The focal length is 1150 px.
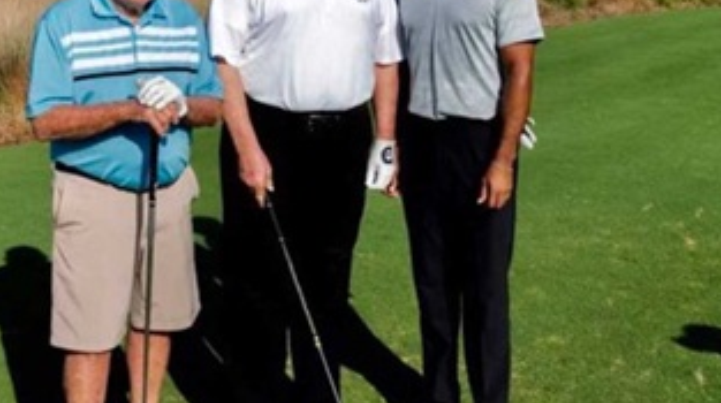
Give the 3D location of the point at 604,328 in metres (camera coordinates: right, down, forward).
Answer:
(1.19, 0.62, 5.64)

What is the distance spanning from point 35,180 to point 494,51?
17.4 feet

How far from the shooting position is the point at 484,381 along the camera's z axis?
4261 millimetres

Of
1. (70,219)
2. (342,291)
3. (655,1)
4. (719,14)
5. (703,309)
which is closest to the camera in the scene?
(70,219)

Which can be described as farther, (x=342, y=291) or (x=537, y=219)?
(x=537, y=219)

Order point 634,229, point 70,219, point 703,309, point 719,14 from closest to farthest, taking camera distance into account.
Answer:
point 70,219 → point 703,309 → point 634,229 → point 719,14

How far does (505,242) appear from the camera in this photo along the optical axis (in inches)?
166

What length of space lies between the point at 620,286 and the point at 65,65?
3.70 meters

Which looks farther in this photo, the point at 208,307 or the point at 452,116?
the point at 208,307

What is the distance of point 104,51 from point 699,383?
2956 mm

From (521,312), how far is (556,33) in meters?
11.6

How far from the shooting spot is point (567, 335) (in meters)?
5.54

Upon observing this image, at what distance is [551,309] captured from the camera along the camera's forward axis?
5865 mm

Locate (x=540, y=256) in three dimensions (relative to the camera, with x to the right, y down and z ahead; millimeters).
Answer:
(1043, 321, 6696)

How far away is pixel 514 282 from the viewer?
627cm

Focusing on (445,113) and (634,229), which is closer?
(445,113)

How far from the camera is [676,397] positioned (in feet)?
15.9

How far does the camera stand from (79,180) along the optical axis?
3653 millimetres

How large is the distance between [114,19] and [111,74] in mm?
173

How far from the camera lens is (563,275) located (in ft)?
21.0

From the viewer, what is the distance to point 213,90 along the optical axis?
12.6ft

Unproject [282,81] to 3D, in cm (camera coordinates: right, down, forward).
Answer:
(-27, -42, 400)

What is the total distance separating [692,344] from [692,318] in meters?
0.39
